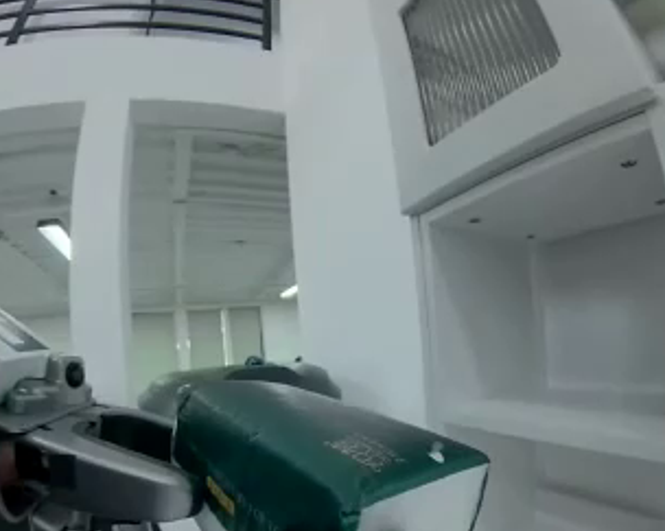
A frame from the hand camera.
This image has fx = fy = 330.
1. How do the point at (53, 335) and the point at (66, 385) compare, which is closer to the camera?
point at (66, 385)
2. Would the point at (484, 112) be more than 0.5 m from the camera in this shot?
No.
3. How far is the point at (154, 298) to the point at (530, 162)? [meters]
5.745
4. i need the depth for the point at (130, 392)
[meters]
1.157
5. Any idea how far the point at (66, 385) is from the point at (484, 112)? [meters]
0.426
